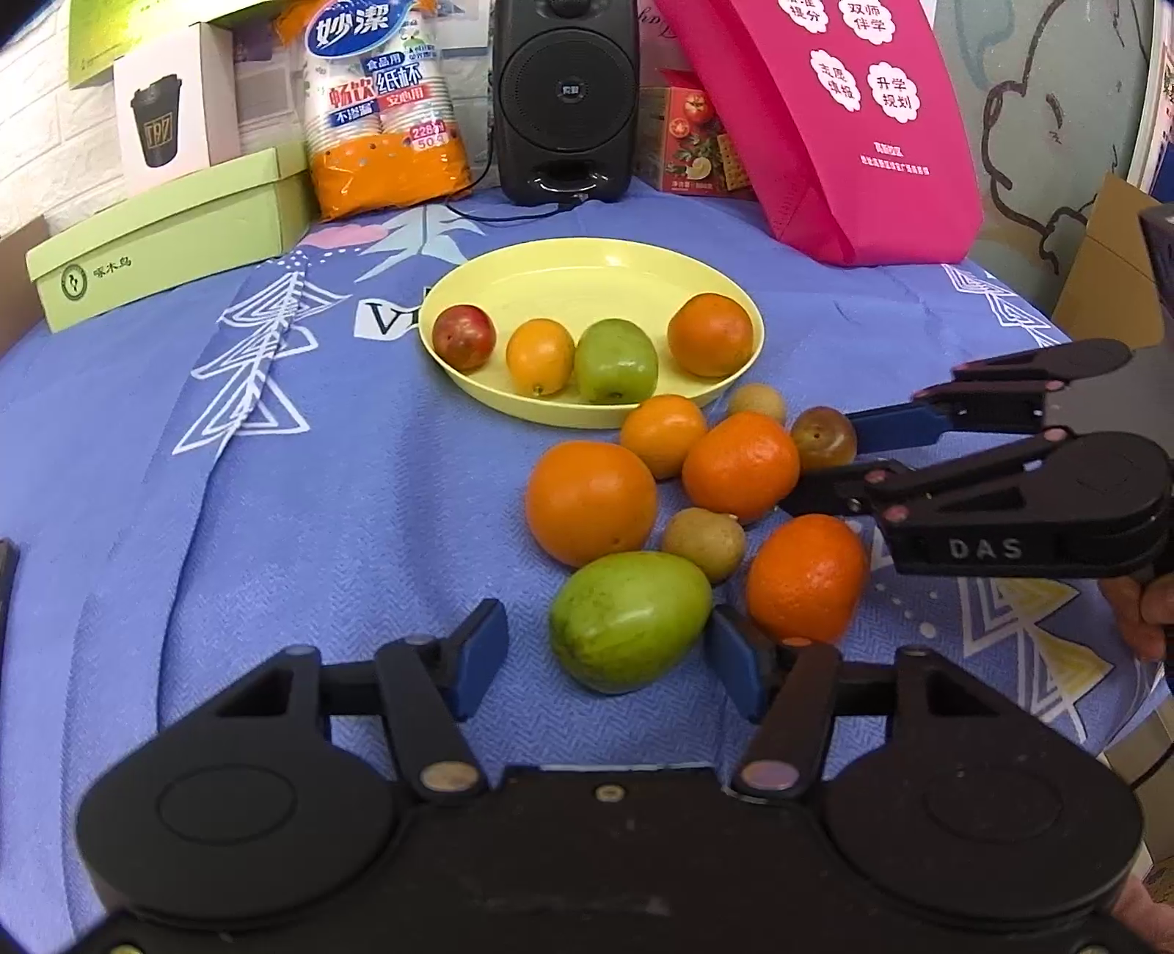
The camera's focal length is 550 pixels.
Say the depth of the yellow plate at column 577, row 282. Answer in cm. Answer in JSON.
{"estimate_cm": 33.9}
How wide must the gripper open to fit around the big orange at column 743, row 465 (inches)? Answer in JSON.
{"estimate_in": 1.6}
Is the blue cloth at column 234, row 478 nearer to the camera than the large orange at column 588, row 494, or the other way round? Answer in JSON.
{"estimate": "large orange"}
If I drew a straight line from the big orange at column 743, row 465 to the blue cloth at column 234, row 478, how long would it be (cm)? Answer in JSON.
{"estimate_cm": 21.2}
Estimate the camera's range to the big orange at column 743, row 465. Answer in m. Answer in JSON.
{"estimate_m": 0.181}
